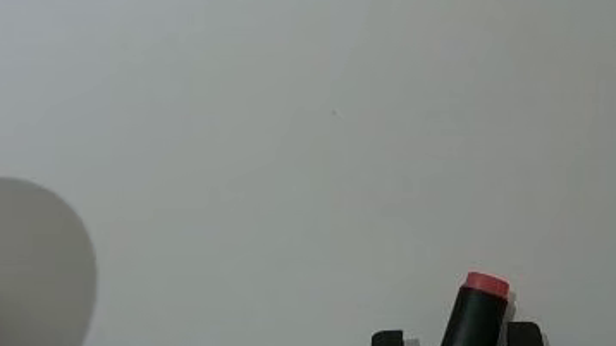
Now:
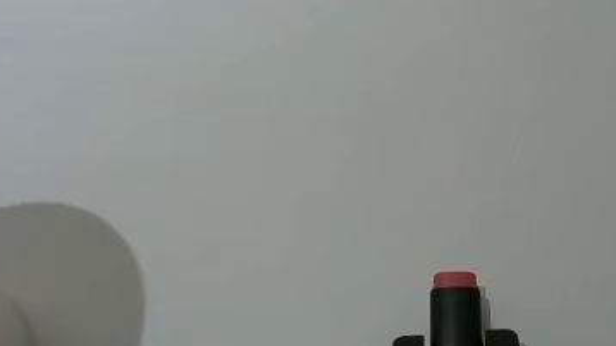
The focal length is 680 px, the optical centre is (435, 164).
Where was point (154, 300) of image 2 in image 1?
[107, 265]
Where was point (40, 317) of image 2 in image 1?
out of view
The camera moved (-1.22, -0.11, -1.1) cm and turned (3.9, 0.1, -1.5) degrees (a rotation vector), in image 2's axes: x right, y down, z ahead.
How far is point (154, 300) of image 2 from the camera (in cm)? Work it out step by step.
Same point in image 1: (107, 265)
Lens distortion: small
Corrected for the turn = (107, 265) rotated by (-3.9, -0.1, 1.5) degrees = (98, 304)
Disparity in x = 98 − 154 = -56 px
Pixels from centre = 98 − 435 = -337 px
Depth = (focal length × move right − pixels from centre × move ahead) ÷ disparity = (680 × (-1.22) − (-337) × (-1.1)) ÷ (-56) = (-829.6 − 370.7) ÷ (-56) = -1200.3 ÷ (-56) = 21.4 cm
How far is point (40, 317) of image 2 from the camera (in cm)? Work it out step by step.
Same point in image 1: out of view, so can't triangulate
Depth ≈ 21.5 cm
